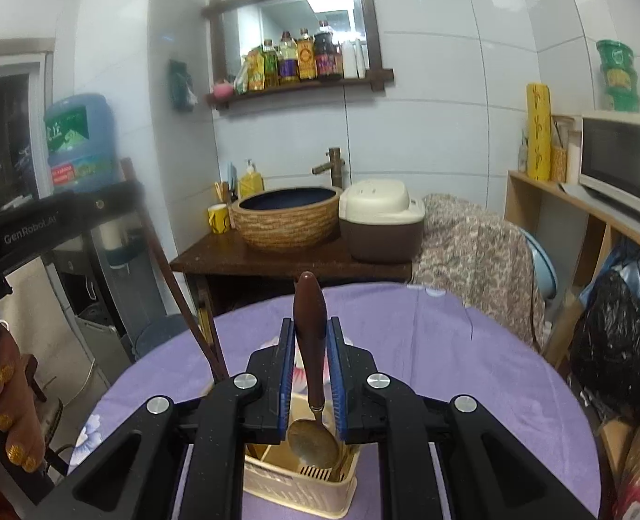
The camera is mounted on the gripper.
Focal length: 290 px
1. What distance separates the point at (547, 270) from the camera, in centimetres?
77.5 cm
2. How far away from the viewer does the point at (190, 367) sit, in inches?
17.4 in
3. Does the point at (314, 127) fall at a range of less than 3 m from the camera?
Yes
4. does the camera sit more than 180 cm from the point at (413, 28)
No
